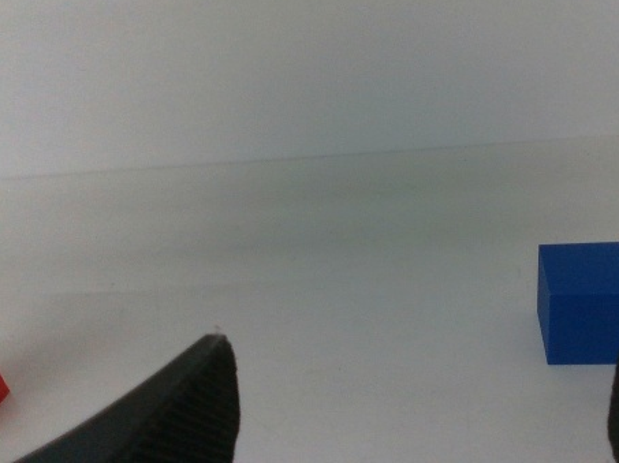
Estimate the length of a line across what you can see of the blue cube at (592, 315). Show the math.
Actual size ≈ 6.8 cm
Edges: (592, 243), (592, 363)
Size in pixels = 363 − 243 = 120 px
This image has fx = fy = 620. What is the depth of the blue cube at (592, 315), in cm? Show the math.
Distance = focal length × actual size ÷ size in pixels = 620 × 6.8 ÷ 120 = 35.1 cm
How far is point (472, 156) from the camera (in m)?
0.618
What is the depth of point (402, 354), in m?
0.370
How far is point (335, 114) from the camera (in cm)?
62.7
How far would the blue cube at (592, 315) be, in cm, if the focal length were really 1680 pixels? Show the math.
Distance = focal length × actual size ÷ size in pixels = 1680 × 6.8 ÷ 120 = 95.2 cm
